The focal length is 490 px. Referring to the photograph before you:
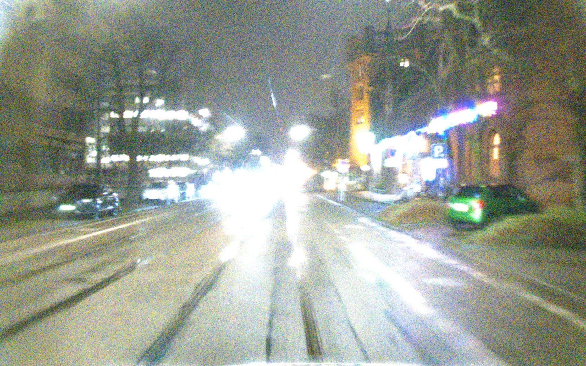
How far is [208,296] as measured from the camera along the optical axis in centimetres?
719

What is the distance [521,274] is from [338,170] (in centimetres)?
3125

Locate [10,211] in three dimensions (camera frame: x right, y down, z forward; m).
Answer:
(-9.38, 0.98, 16.10)

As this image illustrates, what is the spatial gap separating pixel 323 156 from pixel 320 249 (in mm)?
28523

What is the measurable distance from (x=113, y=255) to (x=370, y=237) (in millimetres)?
7601

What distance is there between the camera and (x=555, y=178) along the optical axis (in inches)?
897

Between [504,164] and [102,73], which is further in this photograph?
[102,73]

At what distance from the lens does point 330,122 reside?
4021cm

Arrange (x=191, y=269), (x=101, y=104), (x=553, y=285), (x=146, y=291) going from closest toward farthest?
(x=146, y=291), (x=553, y=285), (x=191, y=269), (x=101, y=104)

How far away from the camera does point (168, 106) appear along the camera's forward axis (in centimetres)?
3329

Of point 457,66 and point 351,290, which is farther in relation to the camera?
point 457,66

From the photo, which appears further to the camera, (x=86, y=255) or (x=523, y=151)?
(x=523, y=151)

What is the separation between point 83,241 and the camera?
14.0m

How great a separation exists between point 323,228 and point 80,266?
9605 millimetres

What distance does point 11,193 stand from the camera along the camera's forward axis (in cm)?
1609

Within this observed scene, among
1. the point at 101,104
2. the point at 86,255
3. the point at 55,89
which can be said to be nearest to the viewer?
the point at 86,255

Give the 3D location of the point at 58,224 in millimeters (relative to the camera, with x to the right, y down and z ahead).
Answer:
(-10082, 1804, 20732)

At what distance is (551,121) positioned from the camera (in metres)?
22.8

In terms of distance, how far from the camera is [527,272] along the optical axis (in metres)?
9.35

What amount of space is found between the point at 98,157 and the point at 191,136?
472 inches

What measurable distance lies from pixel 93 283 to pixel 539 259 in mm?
9077

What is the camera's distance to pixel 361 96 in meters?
77.1

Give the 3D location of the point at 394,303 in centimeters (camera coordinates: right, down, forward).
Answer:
(132, 161, 674)
